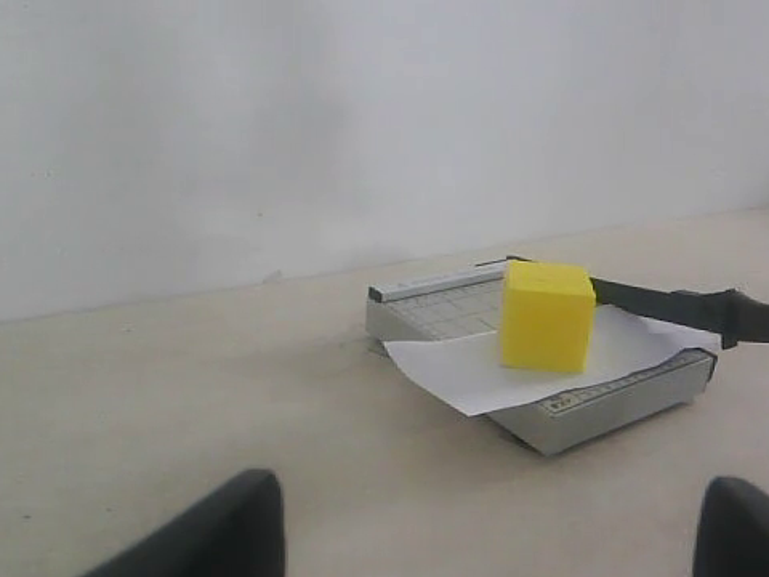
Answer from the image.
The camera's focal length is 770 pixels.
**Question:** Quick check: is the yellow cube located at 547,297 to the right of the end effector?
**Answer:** yes

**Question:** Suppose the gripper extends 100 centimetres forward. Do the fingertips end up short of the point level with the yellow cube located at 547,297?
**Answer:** no

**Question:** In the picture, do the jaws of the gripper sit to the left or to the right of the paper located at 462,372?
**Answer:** right

